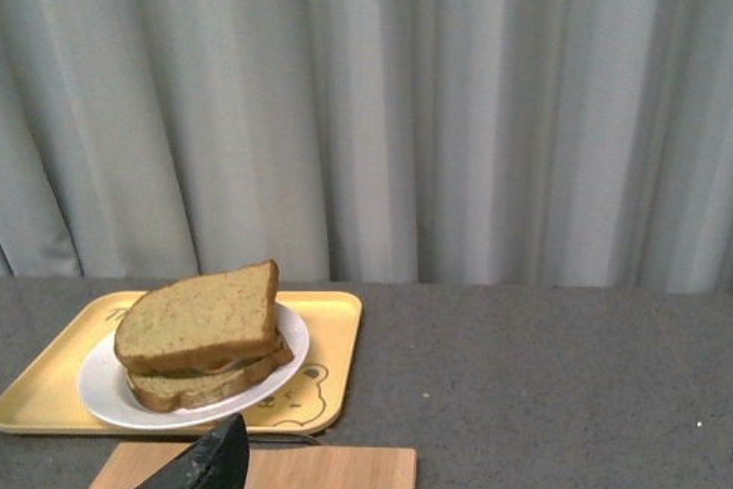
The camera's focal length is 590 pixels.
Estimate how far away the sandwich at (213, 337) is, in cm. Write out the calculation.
Physical size ≈ 13.6 cm
Edge pixels: (117, 359), (276, 324)
Apparent size = √((276 - 117)² + (359 - 324)²) = 163 px
Distance from the camera = focal length × physical size / apparent size = 590 × 13.6 / 163 = 49.2 cm
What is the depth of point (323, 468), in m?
0.444
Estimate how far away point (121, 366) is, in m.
0.540
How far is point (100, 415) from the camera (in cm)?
47.4
